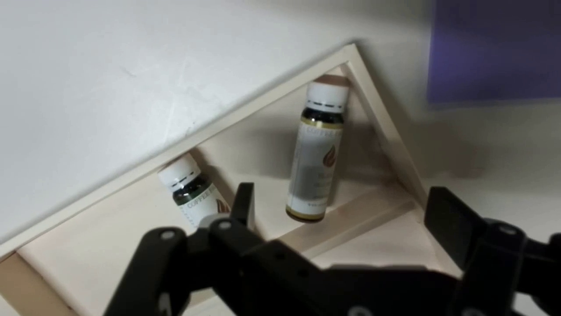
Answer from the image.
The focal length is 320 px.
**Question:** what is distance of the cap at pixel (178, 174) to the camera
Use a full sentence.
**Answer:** Seen from the camera, the cap at pixel (178, 174) lies at a depth of 7 inches.

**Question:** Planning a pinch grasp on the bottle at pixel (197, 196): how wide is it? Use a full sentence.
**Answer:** A grasp on the bottle at pixel (197, 196) requires a jaw opening of about 1 inch.

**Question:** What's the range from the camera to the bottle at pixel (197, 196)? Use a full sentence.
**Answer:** The bottle at pixel (197, 196) lies at roughly 7 inches from the camera.

